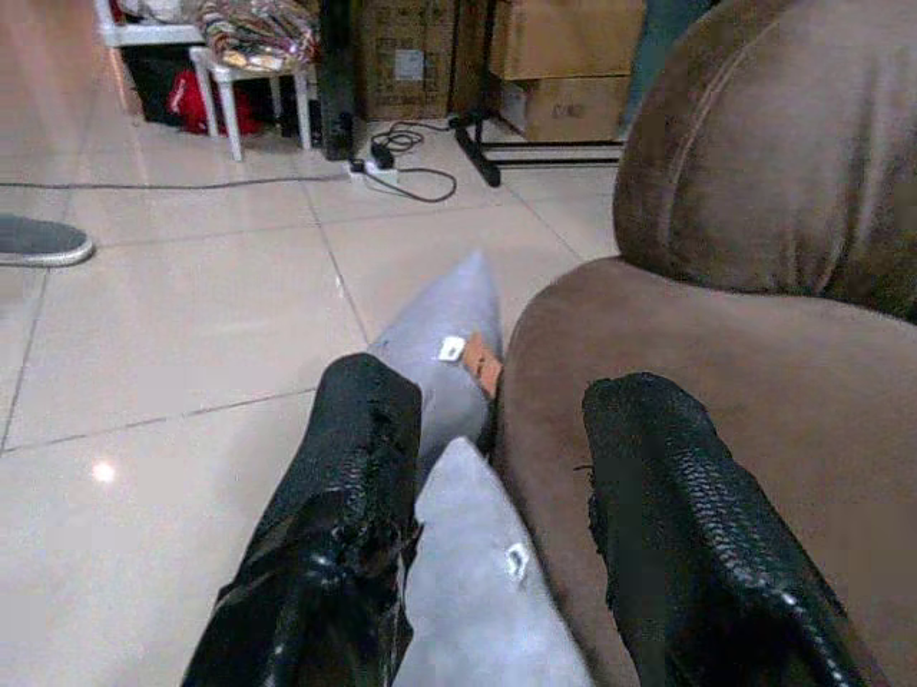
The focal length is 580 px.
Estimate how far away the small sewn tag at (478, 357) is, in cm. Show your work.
Actual size: about 4.6 cm
Opposite edges: (467, 341), (496, 384)
Size in pixels = sqrt((496 - 467)^2 + (384 - 341)^2) = 52 px
Depth = focal length * actual size / size in pixels = 580 * 4.6 / 52 = 51.3 cm
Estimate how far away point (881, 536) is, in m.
0.350
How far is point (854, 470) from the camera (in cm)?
38.8
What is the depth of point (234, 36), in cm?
144.4
